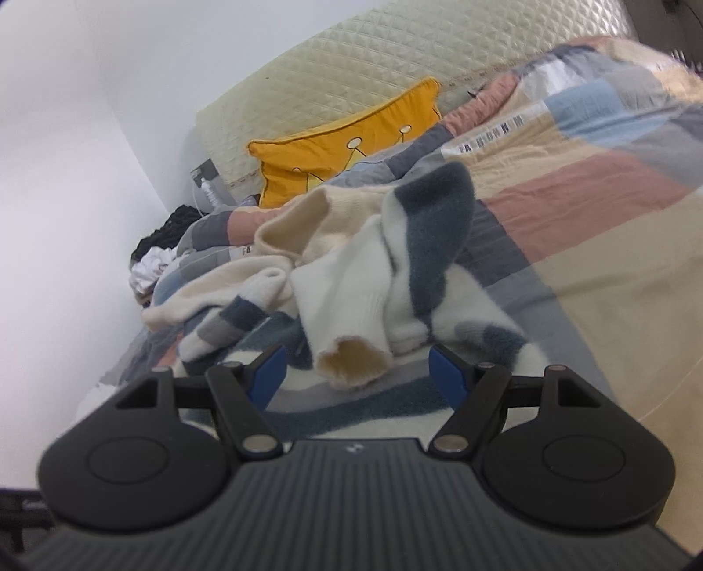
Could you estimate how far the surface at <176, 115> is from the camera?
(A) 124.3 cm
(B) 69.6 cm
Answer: A
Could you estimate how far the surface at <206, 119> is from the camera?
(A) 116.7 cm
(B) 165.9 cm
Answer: A
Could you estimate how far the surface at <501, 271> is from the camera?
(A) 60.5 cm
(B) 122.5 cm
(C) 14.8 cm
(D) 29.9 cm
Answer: D
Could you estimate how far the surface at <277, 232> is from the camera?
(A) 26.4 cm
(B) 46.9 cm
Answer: B
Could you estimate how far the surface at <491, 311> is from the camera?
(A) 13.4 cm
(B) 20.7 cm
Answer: B
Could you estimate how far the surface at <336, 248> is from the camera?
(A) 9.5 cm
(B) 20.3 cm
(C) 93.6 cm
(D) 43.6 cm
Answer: D
